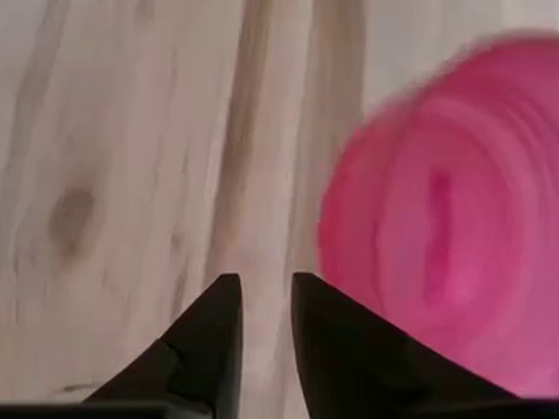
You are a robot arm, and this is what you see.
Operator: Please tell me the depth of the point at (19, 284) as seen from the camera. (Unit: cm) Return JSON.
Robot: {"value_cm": 20.0}
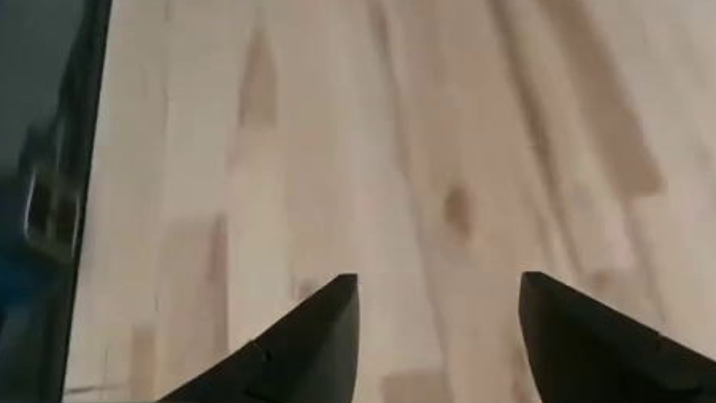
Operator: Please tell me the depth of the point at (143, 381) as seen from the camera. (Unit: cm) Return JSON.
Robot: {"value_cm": 31.2}
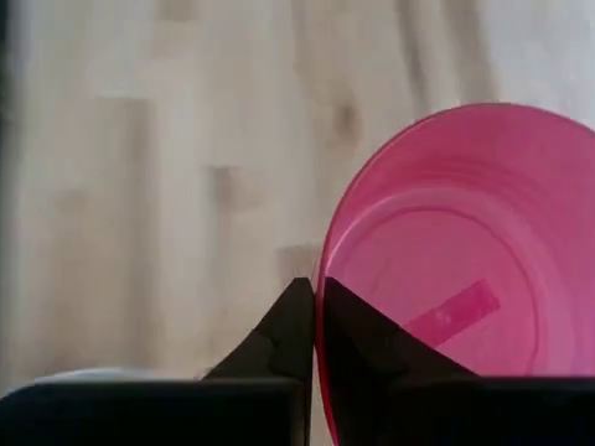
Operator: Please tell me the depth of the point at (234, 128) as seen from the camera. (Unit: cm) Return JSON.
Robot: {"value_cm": 31.1}
